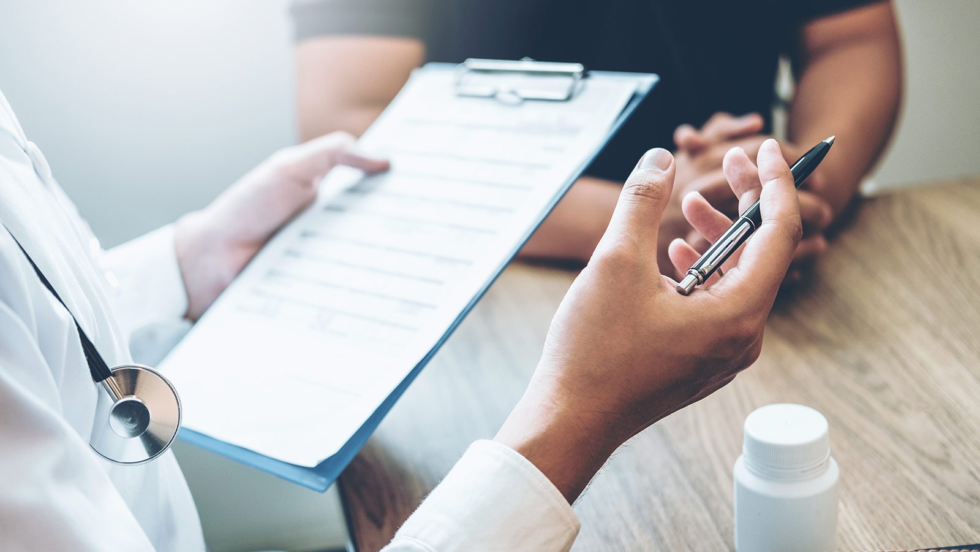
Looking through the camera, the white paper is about 64 cm away.
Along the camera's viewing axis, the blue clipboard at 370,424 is 54 cm out.
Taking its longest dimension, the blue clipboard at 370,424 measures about 29 cm.
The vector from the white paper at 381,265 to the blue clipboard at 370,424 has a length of 13 cm.
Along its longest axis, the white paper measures 35 cm.
